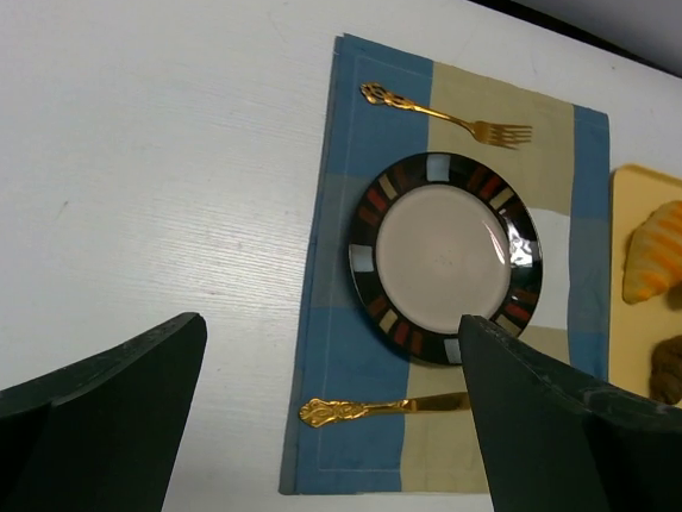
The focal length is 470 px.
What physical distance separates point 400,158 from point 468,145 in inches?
3.49

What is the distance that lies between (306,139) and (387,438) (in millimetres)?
311

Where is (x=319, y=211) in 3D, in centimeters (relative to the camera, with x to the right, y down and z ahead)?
(-2.1, -4.5, 47.4)

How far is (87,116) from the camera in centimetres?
43.1

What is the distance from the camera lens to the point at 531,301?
0.497 meters

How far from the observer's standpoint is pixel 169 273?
0.426 metres

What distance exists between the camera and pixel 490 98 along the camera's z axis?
1.832ft

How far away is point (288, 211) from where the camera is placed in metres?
0.467

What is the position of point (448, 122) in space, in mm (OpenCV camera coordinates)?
(122, -152, 536)

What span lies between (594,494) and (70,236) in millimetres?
442

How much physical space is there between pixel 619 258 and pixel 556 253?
0.313 feet

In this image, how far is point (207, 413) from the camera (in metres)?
0.413

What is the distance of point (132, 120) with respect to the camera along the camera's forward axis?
0.442 meters

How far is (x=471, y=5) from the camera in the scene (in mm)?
578

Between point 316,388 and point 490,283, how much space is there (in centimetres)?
21.8

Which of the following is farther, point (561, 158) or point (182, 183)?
point (561, 158)

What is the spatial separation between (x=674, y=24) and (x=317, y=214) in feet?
1.725

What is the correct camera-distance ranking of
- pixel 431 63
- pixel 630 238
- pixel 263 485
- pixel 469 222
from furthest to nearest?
pixel 630 238 > pixel 431 63 > pixel 469 222 > pixel 263 485

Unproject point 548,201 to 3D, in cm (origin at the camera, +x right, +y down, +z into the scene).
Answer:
(24.7, -6.5, 55.5)

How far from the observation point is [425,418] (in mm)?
465

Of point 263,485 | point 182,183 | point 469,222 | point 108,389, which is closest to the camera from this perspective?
point 108,389

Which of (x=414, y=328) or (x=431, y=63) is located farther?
(x=431, y=63)
